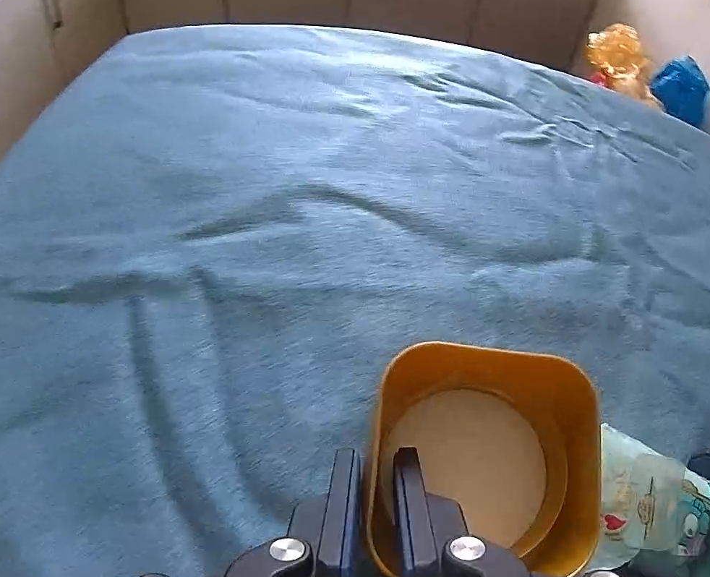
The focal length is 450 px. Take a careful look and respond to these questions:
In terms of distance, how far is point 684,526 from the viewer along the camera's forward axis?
0.092 m

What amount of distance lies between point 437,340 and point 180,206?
12.5cm

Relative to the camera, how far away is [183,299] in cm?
15.8

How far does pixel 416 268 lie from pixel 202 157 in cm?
12.1

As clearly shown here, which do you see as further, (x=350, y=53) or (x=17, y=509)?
(x=350, y=53)

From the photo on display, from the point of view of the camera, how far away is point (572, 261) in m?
0.186

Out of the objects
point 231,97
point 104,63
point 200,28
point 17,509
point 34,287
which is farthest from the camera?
point 200,28

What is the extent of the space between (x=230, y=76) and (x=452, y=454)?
26.0cm

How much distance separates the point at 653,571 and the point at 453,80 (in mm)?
292

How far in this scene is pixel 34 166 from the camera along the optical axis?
20.5 centimetres

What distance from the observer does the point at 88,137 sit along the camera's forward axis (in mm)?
220

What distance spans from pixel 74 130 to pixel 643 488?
1.074ft

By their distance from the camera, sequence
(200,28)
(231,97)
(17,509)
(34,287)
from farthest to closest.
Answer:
(200,28) → (231,97) → (34,287) → (17,509)

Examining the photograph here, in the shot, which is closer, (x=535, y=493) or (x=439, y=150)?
(x=535, y=493)

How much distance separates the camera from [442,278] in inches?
6.80

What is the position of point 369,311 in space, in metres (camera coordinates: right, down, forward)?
(0.005, 0.008, 0.161)

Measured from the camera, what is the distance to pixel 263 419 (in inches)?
5.29

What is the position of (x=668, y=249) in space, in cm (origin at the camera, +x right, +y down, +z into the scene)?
(17.2, -2.8, 20.1)

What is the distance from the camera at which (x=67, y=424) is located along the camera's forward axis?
0.126 meters

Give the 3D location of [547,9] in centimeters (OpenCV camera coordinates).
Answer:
(53.3, -83.1, 101.7)

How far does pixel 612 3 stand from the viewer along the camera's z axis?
2.880 ft

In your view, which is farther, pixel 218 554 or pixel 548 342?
pixel 548 342

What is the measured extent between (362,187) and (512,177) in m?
0.081
